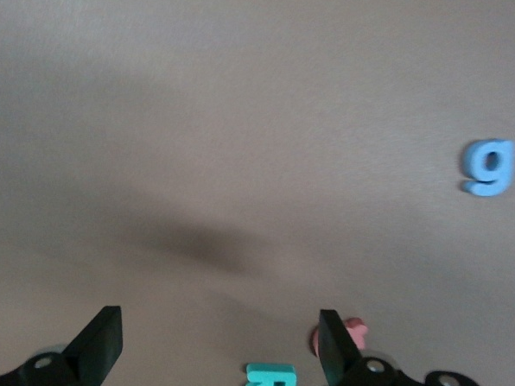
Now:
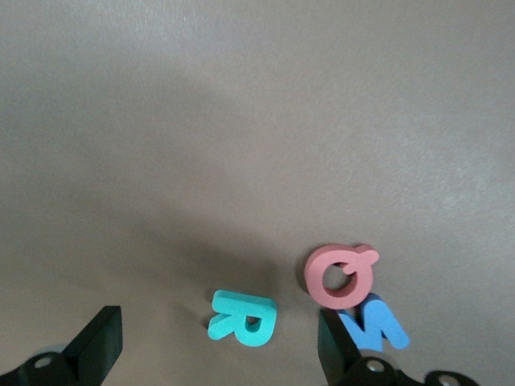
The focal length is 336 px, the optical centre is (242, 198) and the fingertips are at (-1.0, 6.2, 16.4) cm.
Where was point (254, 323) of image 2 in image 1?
out of view
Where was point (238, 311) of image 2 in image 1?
[267, 379]
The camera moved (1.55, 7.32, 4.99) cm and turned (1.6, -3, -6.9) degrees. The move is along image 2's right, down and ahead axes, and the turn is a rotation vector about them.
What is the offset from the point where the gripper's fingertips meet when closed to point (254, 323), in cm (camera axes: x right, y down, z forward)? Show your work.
Match in image 1: out of view, so can't triangulate
Depth by eye ≈ 18.1 cm
Right of the camera = (x - centre x) · depth / focal length = (254 - 242) · 18.1 / 336 = 0.6 cm
Down from the camera = (y - centre y) · depth / focal length = (323 - 198) · 18.1 / 336 = 6.7 cm
From the fingertips = (right, down, depth) - fingertips = (0.6, 6.7, 18.1) - (-1.0, 6.2, 16.4) = (1.6, 0.5, 1.7) cm
Would closing now pinch that exact spot? no
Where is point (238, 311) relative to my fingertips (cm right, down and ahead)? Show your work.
Match in image 1: (267, 379)
Lens distortion: small
With the camera's turn undone = (267, 379) rotated by (-1.6, 3, 6.9) degrees = (262, 395)
Shift in y = 395 - 311 = 84 px
Pixels from centre = 395 - 198 = 197 px
Depth = (focal length · move down - pixels from centre · move ahead) / shift = (336 · 7.32 - 197 · 4.99) / 84 = (2459.52 - 983.03) / 84 = 1476.49 / 84 = 17.6 cm
Right of the camera = (x - centre x) · depth / focal length = (238 - 242) · 17.6 / 336 = -0.2 cm
Down from the camera = (y - centre y) · depth / focal length = (311 - 198) · 17.6 / 336 = 5.9 cm
From the fingertips = (right, down, depth) - fingertips = (-0.2, 5.9, 17.6) - (-1.0, 6.2, 16.4) = (0.8, -0.3, 1.2) cm
Would closing now pinch that exact spot? maybe
